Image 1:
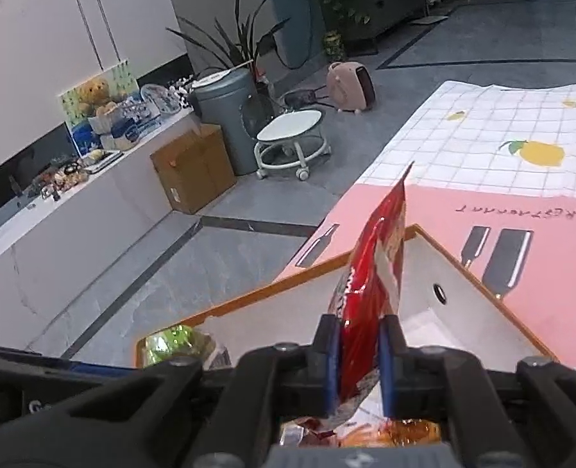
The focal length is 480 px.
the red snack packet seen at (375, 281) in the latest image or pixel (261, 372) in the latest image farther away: the red snack packet seen at (375, 281) in the latest image
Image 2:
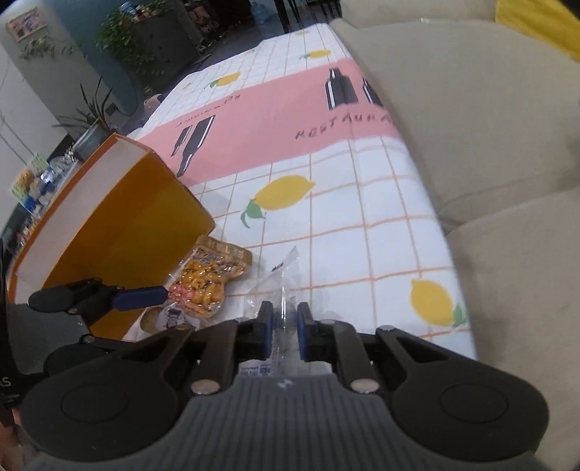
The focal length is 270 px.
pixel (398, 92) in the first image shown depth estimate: 228.3 centimetres
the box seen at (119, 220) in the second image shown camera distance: 20.9 centimetres
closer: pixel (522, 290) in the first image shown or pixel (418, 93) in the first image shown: pixel (522, 290) in the first image shown
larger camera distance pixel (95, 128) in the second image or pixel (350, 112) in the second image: pixel (95, 128) in the second image
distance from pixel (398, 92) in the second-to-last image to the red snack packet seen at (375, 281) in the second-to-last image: 231.9 centimetres
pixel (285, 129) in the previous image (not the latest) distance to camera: 175.3 centimetres
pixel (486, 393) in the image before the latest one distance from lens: 7.4 centimetres
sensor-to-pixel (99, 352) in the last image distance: 12.0 centimetres
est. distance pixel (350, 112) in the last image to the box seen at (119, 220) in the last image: 29.4 centimetres
